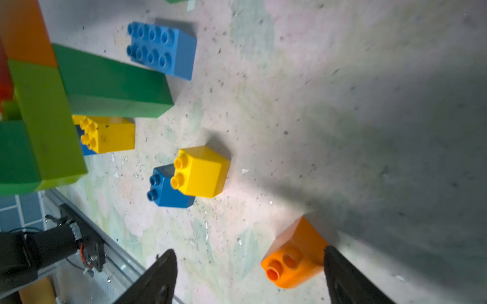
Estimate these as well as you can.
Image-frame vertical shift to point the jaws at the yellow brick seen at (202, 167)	up
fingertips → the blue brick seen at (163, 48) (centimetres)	15.8
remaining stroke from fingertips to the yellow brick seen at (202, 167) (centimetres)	5.3
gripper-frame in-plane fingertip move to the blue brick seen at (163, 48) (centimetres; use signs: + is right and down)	(-7.0, -10.0)
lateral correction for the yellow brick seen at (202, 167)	left
